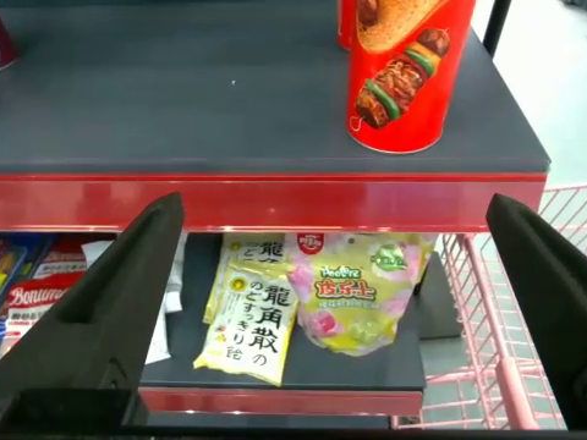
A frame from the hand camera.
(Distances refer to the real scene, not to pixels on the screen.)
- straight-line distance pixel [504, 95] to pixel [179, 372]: 54.2 cm.
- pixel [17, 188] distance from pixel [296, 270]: 32.7 cm.
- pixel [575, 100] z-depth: 196.6 cm.
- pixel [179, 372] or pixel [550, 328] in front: Pixel [550, 328].
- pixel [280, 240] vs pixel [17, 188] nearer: Pixel [17, 188].
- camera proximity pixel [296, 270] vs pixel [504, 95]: Pixel [504, 95].
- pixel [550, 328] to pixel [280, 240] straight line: 62.8 cm.
